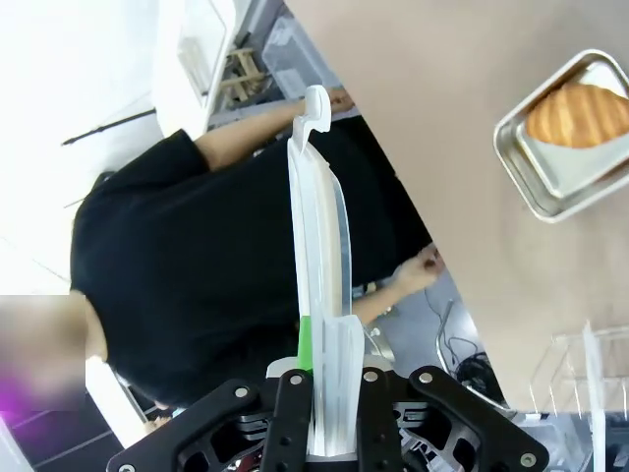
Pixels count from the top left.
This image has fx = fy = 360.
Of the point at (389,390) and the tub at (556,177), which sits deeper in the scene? the tub at (556,177)
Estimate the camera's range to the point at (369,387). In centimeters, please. 9.8 centimeters
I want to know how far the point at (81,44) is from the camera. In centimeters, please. 144.4 centimeters
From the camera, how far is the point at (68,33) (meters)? 1.323 meters
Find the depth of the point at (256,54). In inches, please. 87.7 inches
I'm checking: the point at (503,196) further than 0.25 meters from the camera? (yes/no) yes
